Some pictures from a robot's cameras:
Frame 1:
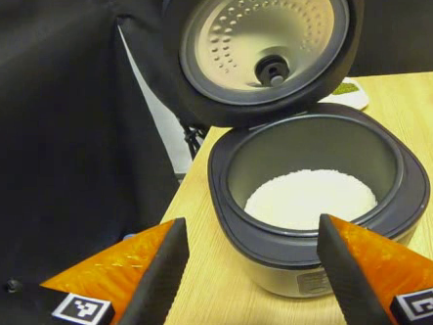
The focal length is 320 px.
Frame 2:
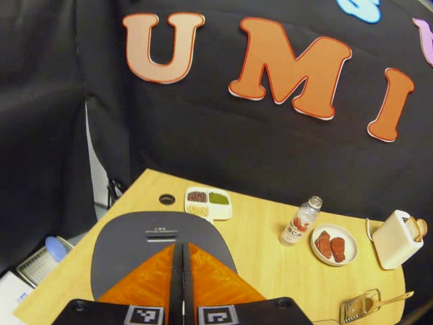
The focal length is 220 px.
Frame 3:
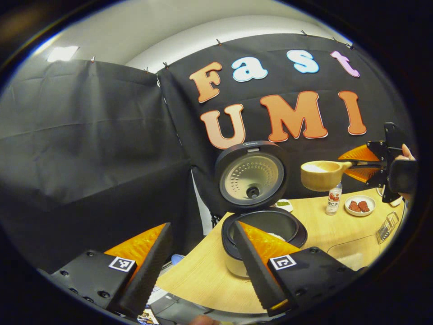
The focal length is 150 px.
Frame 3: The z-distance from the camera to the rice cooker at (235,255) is 0.254 m.
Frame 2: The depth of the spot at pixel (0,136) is 0.391 m.
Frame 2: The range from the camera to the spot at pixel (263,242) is 0.583 m.
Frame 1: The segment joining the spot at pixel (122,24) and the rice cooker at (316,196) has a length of 0.877 m.
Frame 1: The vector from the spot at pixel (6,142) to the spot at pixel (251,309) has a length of 0.608 m.
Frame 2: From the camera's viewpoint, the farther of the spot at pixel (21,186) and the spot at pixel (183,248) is the spot at pixel (21,186).
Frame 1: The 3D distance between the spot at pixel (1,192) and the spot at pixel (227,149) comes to 0.550 m.
